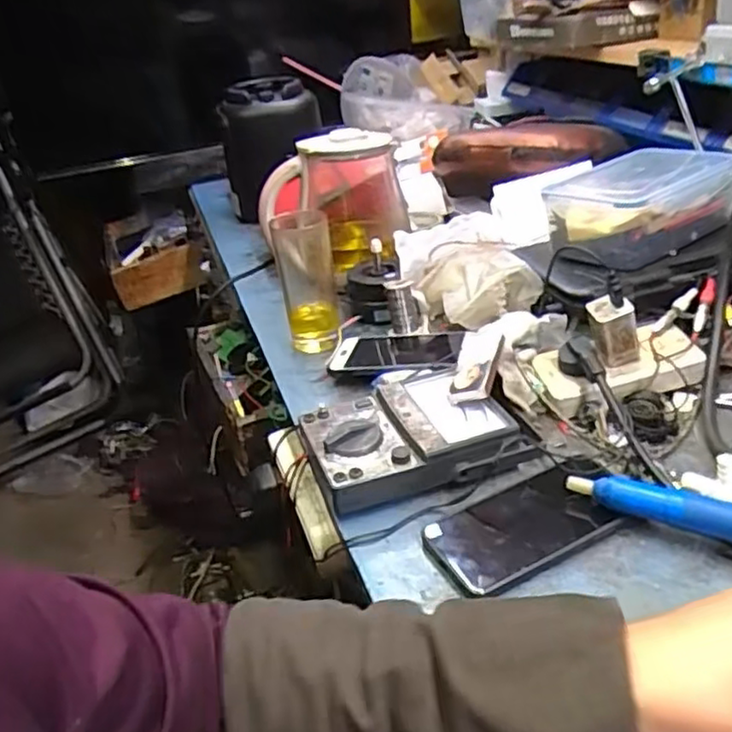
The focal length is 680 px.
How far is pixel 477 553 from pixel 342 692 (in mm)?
188

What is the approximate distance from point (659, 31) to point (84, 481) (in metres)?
1.770

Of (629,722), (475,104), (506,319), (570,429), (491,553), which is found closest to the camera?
(629,722)

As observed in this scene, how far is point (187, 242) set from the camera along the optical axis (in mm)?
1489

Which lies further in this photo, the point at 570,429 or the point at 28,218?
the point at 28,218

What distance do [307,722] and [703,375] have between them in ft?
1.597

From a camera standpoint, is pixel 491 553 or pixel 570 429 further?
pixel 570 429

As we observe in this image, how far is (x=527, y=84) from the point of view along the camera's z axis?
4.222 ft

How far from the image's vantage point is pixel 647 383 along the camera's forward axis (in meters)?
0.623

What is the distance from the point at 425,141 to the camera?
1.209 m

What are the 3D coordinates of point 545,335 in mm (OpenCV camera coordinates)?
(179, -31, 674)

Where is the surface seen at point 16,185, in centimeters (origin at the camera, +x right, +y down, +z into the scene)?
(-92.0, -47.6, 180.1)

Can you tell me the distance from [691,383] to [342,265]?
0.471 metres

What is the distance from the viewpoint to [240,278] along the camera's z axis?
3.343ft

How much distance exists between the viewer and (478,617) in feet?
1.147

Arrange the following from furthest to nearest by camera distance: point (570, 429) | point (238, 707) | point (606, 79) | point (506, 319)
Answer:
point (606, 79) → point (506, 319) → point (570, 429) → point (238, 707)

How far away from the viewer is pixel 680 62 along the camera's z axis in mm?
789

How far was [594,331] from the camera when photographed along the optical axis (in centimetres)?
63.2

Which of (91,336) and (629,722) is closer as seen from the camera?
(629,722)

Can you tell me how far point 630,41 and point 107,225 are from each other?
4.196 ft

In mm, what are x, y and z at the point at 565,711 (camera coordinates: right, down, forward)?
(87, 152, 300)

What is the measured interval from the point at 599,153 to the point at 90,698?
881mm

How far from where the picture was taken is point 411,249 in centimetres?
85.6
